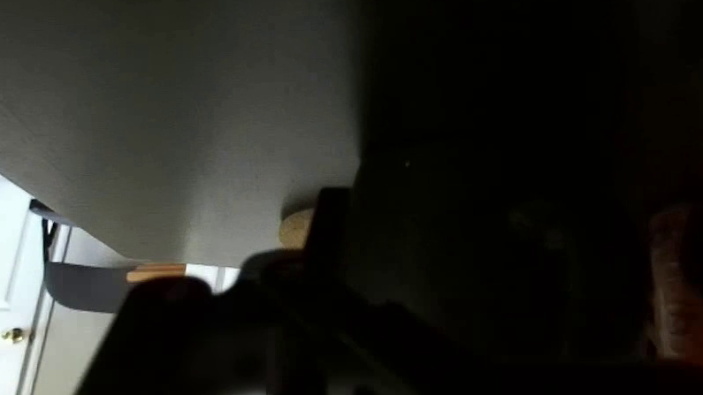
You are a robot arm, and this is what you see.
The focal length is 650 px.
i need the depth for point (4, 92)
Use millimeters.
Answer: 185 millimeters
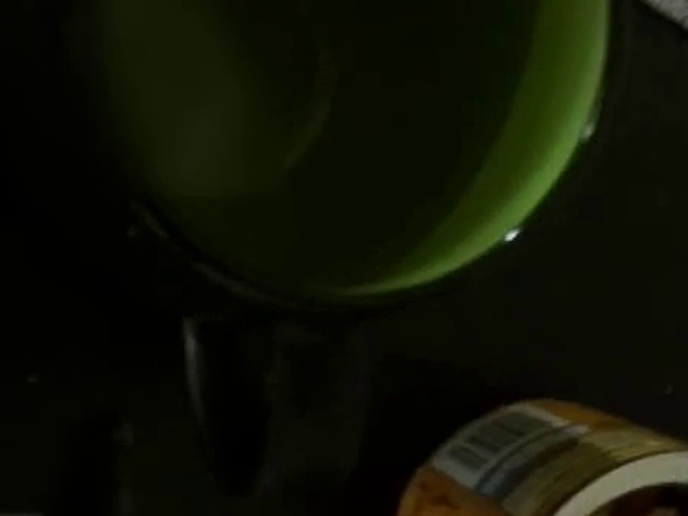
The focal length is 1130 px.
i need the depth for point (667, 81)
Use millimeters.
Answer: 324 millimeters
